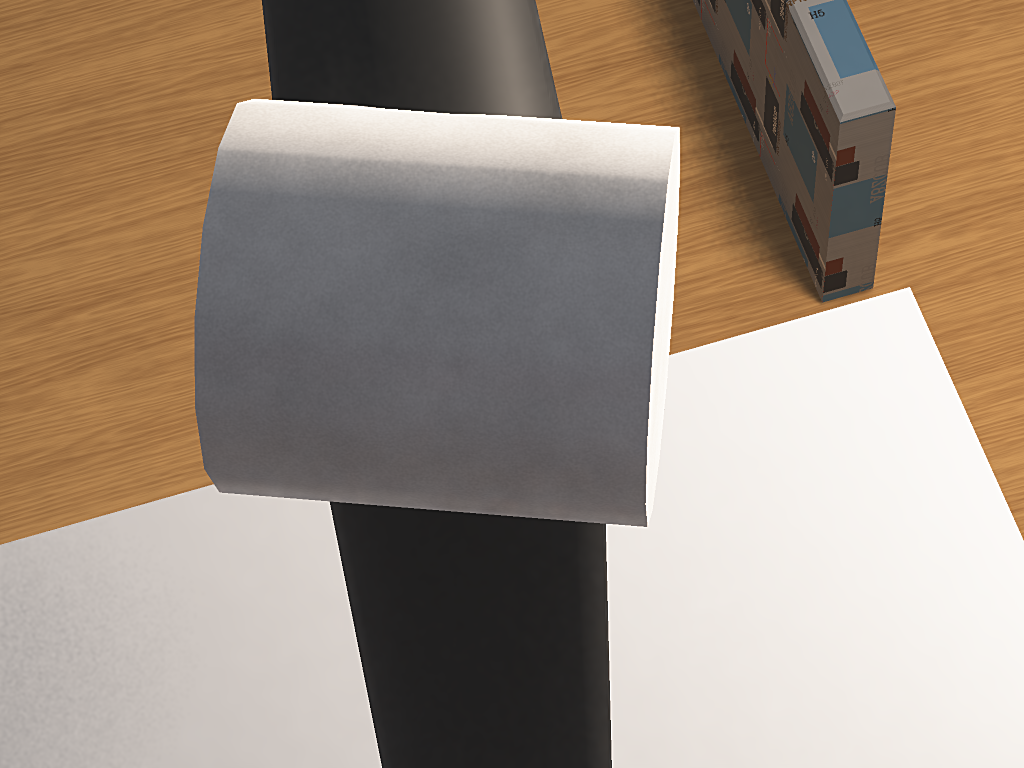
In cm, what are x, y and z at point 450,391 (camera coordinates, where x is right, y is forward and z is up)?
(-1.3, 61.0, -0.2)

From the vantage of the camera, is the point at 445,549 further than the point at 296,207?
Yes

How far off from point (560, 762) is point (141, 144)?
1815 mm

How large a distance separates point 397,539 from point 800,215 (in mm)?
1772

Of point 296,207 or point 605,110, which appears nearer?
point 296,207

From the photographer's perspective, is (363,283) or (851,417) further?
(851,417)

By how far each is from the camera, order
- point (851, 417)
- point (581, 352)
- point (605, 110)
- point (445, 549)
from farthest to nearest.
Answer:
point (605, 110), point (851, 417), point (445, 549), point (581, 352)

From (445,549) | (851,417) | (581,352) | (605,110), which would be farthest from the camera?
(605,110)

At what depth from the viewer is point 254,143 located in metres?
0.624

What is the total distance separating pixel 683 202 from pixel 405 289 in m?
1.901

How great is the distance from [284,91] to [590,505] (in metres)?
0.138

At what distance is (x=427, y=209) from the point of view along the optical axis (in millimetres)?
611

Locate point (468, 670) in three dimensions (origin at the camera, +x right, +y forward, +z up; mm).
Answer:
(-11, 733, -75)

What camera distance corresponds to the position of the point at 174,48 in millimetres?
2607

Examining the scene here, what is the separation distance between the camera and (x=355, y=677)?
1.254 meters

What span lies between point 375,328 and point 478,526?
80mm

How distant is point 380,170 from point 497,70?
0.208 ft

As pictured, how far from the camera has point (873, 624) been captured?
1257 mm

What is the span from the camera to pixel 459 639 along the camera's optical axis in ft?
2.358

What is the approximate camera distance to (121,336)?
8.033 ft

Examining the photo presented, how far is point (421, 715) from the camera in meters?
0.767

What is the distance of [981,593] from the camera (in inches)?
49.69

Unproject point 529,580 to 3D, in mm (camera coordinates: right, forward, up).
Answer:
(4, 699, -49)
